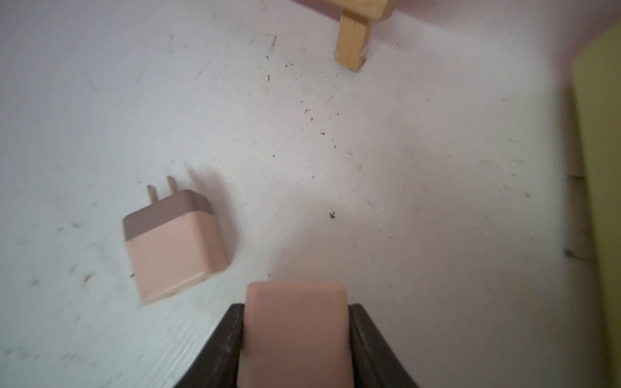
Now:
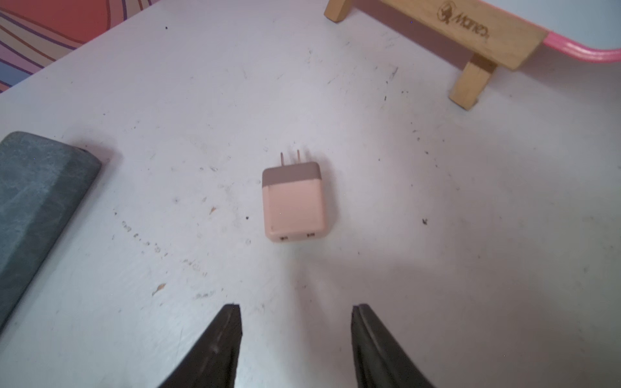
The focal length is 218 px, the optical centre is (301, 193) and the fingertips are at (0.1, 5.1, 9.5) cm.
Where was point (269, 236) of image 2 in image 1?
[148, 302]
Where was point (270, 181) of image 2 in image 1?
[132, 233]
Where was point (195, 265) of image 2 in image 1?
[79, 357]
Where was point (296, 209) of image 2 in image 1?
[173, 258]
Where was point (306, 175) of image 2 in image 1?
[177, 211]
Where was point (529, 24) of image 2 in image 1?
out of view
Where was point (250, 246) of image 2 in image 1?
[144, 309]
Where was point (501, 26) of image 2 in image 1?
out of view
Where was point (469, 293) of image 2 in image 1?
[387, 279]
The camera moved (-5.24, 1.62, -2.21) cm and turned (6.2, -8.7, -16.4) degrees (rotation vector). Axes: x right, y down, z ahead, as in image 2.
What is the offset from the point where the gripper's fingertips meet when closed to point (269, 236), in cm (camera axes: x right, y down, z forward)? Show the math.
Match in image 1: (148, 302)
Lens distortion: small
With the camera's turn undone = (148, 302) rotated by (-6.2, 8.7, 16.4) degrees = (161, 278)
Parallax in x = 161 − 269 = -108 px
Pixels from centre = 161 − 301 = -140 px
Depth = (focal length × move right − pixels from centre × move ahead) / parallax = (218 × (-5.24) − (-140) × (-2.21)) / (-108) = (-1142.32 − 309.4) / (-108) = -1451.72 / (-108) = 13.4 cm
Right of the camera ≈ -1.9 cm
Down from the camera ≈ 2.5 cm
From the fingertips = (right, down, depth) − fingertips = (-1.9, 2.5, 13.4) − (0.1, 5.1, 9.5) = (-2.0, -2.6, 3.9) cm
Would closing now pinch that exact spot? no
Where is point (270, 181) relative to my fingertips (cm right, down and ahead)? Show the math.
Match in image 1: (132, 233)
Lens distortion: small
With the camera's turn undone = (132, 233) rotated by (-6.2, 8.7, 16.4) degrees = (171, 211)
Parallax in x = 171 − 270 = -99 px
Pixels from centre = 171 − 301 = -130 px
Depth = (focal length × move right − pixels from centre × move ahead) / parallax = (218 × (-5.24) − (-130) × (-2.21)) / (-99) = (-1142.32 − 287.3) / (-99) = -1429.62 / (-99) = 14.4 cm
Right of the camera = (x − centre x) × depth / focal length = (270 − 301) × 14.4 / 218 = -2.0 cm
Down from the camera = (y − centre y) × depth / focal length = (181 − 193) × 14.4 / 218 = -0.8 cm
From the fingertips = (right, down, depth) − fingertips = (-2.0, -0.8, 14.4) − (0.1, 5.1, 9.5) = (-2.1, -5.9, 4.9) cm
Would closing now pinch that exact spot? no
